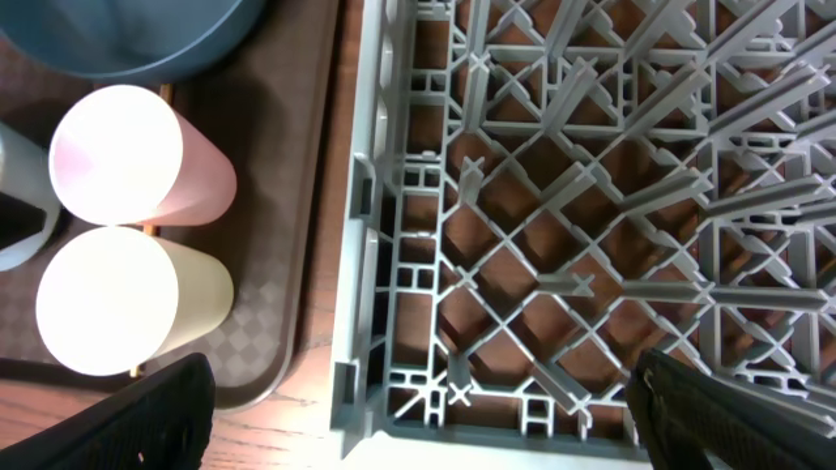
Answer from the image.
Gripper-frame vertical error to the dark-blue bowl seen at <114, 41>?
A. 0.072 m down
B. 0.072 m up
B

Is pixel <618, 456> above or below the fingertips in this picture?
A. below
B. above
A

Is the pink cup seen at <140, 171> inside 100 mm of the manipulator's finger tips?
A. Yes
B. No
B

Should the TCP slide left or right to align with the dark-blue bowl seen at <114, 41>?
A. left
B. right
A

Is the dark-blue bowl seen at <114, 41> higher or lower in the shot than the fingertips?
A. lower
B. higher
B

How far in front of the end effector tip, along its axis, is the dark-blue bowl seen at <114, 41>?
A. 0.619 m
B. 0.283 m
B

